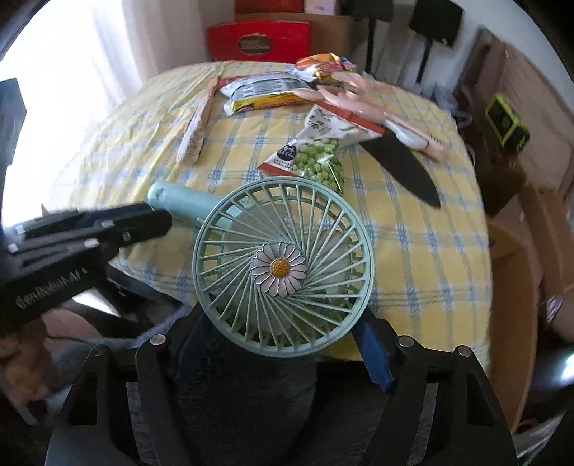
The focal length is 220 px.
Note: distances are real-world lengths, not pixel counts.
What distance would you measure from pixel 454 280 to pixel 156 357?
0.590ft

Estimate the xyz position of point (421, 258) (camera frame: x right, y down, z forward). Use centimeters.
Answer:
(9.8, 1.4, 13.3)

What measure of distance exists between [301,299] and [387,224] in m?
0.10

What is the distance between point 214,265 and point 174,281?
0.04 meters

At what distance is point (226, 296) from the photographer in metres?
0.10

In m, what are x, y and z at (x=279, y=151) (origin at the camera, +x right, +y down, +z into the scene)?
(-0.002, -0.068, 0.163)

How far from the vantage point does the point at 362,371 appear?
128mm

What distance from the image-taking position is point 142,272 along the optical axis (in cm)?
12.8

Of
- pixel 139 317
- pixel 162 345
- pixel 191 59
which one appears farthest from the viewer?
pixel 139 317

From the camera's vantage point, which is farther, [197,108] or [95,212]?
[197,108]

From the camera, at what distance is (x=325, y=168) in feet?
0.49

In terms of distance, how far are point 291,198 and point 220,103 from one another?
0.699 feet

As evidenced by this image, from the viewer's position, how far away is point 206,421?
0.08 metres

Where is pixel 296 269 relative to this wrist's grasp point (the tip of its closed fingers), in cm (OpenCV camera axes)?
(0.5, -2.3, -3.6)

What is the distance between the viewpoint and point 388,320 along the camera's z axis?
11.3 cm

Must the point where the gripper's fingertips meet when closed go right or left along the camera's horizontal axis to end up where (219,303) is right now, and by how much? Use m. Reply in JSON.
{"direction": "left", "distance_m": 0.029}

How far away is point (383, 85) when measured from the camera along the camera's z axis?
27.0 cm

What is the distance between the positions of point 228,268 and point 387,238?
4.23 inches

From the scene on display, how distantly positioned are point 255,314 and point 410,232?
0.409ft

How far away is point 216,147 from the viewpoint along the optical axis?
189 mm

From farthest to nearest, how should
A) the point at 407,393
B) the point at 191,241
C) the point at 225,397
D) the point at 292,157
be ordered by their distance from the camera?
the point at 292,157
the point at 191,241
the point at 225,397
the point at 407,393

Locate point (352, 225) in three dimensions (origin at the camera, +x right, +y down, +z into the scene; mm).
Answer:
(31, -6, 93)

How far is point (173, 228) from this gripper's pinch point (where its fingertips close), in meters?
0.09

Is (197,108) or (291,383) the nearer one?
(291,383)

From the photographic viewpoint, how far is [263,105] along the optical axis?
21.4cm

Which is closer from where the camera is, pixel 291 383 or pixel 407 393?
pixel 407 393

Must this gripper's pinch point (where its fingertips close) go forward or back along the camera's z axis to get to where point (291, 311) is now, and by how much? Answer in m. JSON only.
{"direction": "back", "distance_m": 0.038}
